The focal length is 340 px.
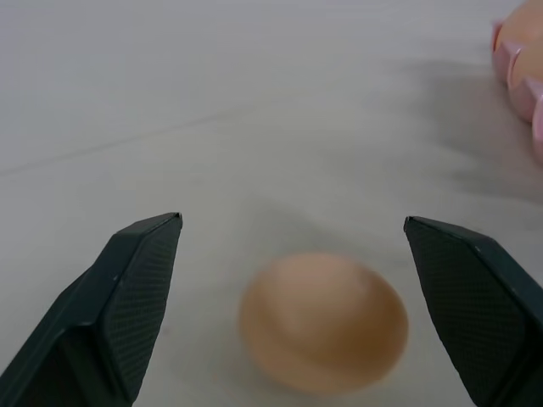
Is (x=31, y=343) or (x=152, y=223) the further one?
(x=152, y=223)

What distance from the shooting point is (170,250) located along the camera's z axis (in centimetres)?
9.0

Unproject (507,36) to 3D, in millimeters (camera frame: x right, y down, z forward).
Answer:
(150, -107, 212)

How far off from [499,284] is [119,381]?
2.90 inches

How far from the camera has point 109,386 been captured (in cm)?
6.2

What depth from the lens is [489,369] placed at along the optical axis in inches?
2.53

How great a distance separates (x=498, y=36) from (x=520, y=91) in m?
0.059

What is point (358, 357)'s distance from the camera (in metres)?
0.086

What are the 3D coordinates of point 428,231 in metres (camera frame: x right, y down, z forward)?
(0.042, 0.007, 0.090)

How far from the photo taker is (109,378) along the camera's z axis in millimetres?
61

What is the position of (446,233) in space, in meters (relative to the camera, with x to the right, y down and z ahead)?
(0.042, 0.007, 0.080)

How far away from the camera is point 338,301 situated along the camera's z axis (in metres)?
0.096

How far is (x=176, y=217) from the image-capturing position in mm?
97

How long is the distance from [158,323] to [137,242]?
23 millimetres

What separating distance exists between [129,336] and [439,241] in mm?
74

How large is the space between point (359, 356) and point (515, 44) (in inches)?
8.58

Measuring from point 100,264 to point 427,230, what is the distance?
0.080 m

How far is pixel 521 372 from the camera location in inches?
2.29

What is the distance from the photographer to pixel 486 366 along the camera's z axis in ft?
0.213

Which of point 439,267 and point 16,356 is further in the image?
point 439,267
